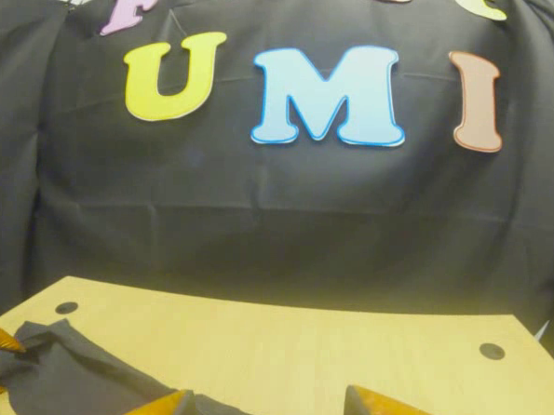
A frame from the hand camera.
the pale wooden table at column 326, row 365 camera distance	38.0 cm.
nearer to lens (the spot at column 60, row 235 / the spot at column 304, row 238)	The spot at column 304, row 238.
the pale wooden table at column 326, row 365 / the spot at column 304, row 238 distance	38.4 cm.
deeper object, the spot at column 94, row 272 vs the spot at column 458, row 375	The spot at column 94, row 272.
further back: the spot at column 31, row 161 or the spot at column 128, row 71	The spot at column 31, row 161.
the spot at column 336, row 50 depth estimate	66.9 cm.
